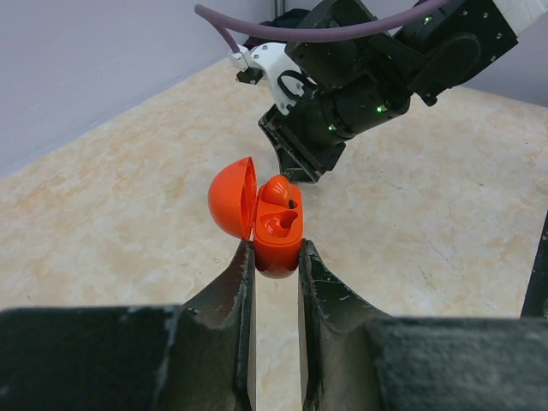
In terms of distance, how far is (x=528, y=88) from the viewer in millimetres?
647

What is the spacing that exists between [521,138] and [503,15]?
0.395 metres

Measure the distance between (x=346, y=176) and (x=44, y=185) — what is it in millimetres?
463

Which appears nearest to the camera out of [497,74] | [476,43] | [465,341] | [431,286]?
[465,341]

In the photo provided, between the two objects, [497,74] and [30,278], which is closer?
[30,278]

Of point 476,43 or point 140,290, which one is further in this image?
point 140,290

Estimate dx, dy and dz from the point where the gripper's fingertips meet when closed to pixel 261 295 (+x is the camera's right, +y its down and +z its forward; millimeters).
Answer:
(-20, 80, 222)

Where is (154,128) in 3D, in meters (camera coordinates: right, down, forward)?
(-0.227, -0.143, 0.610)

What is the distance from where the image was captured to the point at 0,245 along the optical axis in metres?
0.433

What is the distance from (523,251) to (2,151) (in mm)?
760

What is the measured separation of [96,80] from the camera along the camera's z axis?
0.595 metres

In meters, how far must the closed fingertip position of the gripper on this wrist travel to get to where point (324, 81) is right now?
0.196

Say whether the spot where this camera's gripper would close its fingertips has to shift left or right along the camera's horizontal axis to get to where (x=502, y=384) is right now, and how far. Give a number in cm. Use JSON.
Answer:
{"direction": "right", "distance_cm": 1.9}

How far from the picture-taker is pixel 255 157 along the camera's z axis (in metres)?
0.539

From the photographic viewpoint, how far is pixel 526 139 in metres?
0.547

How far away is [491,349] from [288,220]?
0.110m

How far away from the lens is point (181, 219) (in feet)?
1.486

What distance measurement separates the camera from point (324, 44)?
0.266 metres

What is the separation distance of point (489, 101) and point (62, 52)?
0.760 meters

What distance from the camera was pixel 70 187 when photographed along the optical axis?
505 millimetres

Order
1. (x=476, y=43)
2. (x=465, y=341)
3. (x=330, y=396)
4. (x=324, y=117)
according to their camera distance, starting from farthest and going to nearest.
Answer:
(x=324, y=117), (x=476, y=43), (x=330, y=396), (x=465, y=341)

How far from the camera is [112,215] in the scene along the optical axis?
0.462 metres

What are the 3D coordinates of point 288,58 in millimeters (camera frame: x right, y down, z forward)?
(10, -153, 346)

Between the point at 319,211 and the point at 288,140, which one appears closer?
the point at 288,140

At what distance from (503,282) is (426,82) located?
0.823 ft

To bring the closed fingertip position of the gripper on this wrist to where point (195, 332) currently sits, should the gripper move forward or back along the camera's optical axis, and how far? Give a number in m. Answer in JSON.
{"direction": "back", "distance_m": 0.102}

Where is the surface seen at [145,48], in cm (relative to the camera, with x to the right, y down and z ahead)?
(-25.8, -30.6, 64.3)
